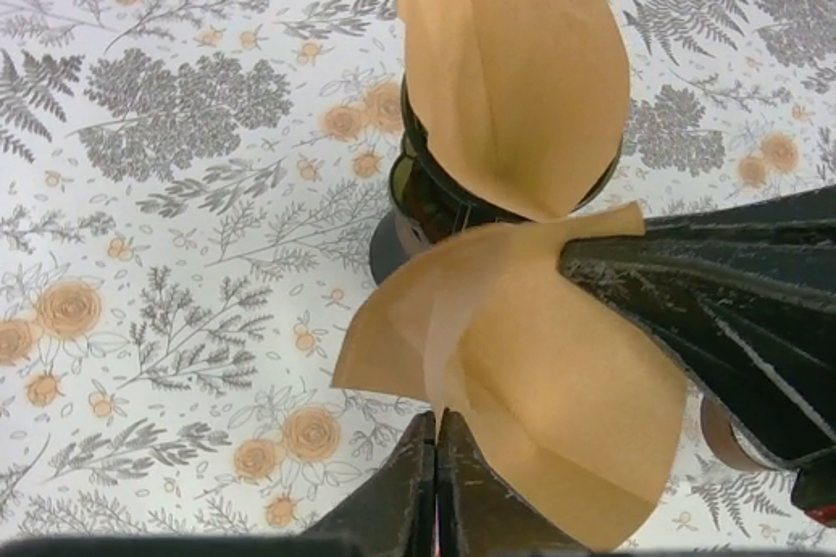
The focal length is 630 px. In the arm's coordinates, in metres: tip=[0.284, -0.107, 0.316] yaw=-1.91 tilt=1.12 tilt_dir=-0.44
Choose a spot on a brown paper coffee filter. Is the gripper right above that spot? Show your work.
Brown paper coffee filter: pixel (517, 62)
Going straight down, the gripper lands at: (350, 481)
Gap right in the image ≈ 0.057 m
Gap up in the image ≈ 0.183 m
Image right, in the arm's axes = (cos(yaw), sin(yaw)) = (cos(-1.91), sin(-1.91)) = (-0.333, -0.943)
Image up, in the arm's axes = (-sin(yaw), cos(yaw)) = (0.943, -0.333)
Move = gap right × image right + gap up × image up = 0.057 × (-0.333, -0.943) + 0.183 × (0.943, -0.333) = (0.154, -0.115) m
Goal = tip + move = (0.284, -0.107) + (0.154, -0.115) = (0.438, -0.222) m
Length of the move = √(0.154² + (-0.115)²) = 0.192 m
Lined up (within 0.02 m)? 0.192 ≥ 0.02, so no
